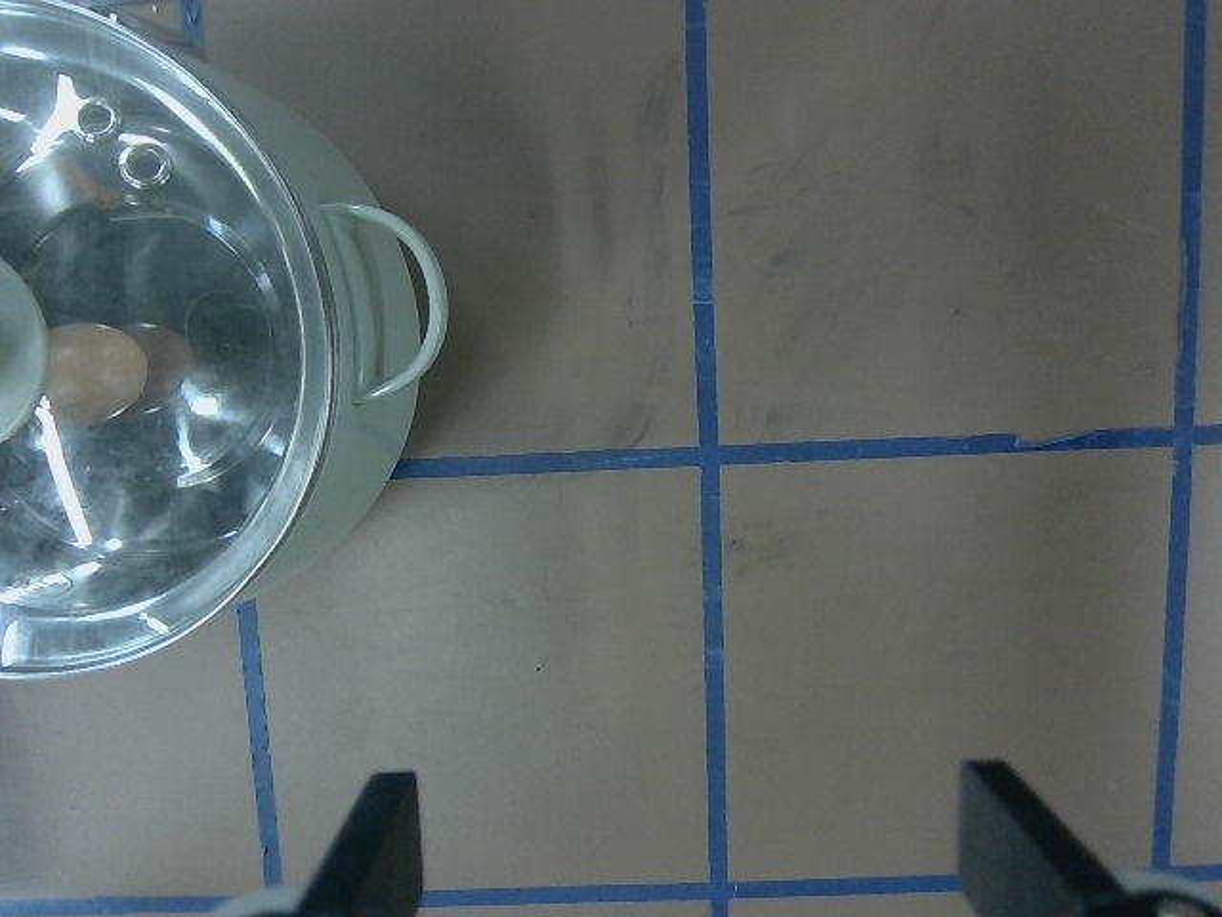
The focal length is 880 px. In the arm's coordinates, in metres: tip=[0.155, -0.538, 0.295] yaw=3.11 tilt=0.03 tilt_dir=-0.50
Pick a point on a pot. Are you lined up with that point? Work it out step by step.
Pot: pixel (214, 354)
Spot straight below the gripper: (658, 528)
Offset right in the image ≈ -0.200 m
Offset up in the image ≈ 0.089 m
Image right, in the arm's axes = (cos(yaw), sin(yaw)) = (cos(3.11), sin(3.11)) = (-1.000, 0.032)
Image up, in the arm's axes = (-sin(yaw), cos(yaw)) = (-0.032, -1.000)
Move = offset right × image right + offset up × image up = -0.200 × (-1.000, 0.032) + 0.089 × (-0.032, -1.000) = (0.197, -0.095) m
New position = tip + move = (0.155, -0.538) + (0.197, -0.095) = (0.352, -0.633) m
Distance to move = √(0.197² + (-0.095)²) = 0.219 m
Lined up (within 0.02 m)? 0.219 ≥ 0.02, so no
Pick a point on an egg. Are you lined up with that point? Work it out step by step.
Egg: pixel (96, 363)
Spot straight below the gripper: (658, 528)
Offset right in the image ≈ -0.236 m
Offset up in the image ≈ 0.084 m
Image right, in the arm's axes = (cos(yaw), sin(yaw)) = (cos(3.11), sin(3.11)) = (-1.000, 0.032)
Image up, in the arm's axes = (-sin(yaw), cos(yaw)) = (-0.032, -1.000)
Move = offset right × image right + offset up × image up = -0.236 × (-1.000, 0.032) + 0.084 × (-0.032, -1.000) = (0.233, -0.092) m
New position = tip + move = (0.155, -0.538) + (0.233, -0.092) = (0.388, -0.630) m
Distance to move = √(0.233² + (-0.092)²) = 0.251 m
Lined up (within 0.02 m)? 0.251 ≥ 0.02, so no
